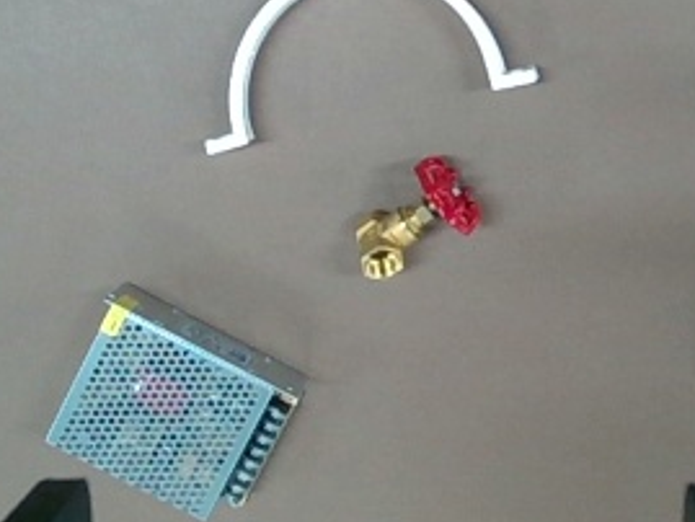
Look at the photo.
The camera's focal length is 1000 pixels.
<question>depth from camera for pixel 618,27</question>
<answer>~22.6 in</answer>
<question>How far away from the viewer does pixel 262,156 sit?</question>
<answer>~24.3 in</answer>
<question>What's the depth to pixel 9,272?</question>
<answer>~25.8 in</answer>
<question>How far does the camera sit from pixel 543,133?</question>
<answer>~23.4 in</answer>
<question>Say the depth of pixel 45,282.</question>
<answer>~25.8 in</answer>
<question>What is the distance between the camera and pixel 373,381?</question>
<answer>~25.4 in</answer>
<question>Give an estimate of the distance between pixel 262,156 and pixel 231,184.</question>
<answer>~1.0 in</answer>
